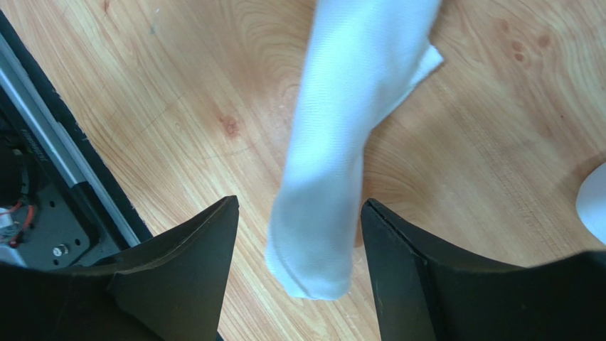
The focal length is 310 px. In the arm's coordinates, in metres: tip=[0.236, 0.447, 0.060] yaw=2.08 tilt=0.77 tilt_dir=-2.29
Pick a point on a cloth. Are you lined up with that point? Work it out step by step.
Cloth: pixel (373, 56)
Where the gripper would land, going straight down: (300, 202)
Error right in the picture: about 0.033 m
Error up in the picture: about 0.069 m
Picture right, in the arm's axes = (cos(yaw), sin(yaw)) = (cos(2.08), sin(2.08)) = (-0.487, 0.873)
Picture up, in the arm's axes = (-sin(yaw), cos(yaw)) = (-0.873, -0.487)
Move = error right * picture right + error up * picture up = 0.033 * (-0.487, 0.873) + 0.069 * (-0.873, -0.487) = (-0.076, -0.005) m
Goal = tip + move = (0.236, 0.447) + (-0.076, -0.005) = (0.160, 0.442) m
Distance to move = sqrt((-0.076)^2 + (-0.005)^2) = 0.076 m
Lined up (within 0.02 m)? 0.076 >= 0.02, so no
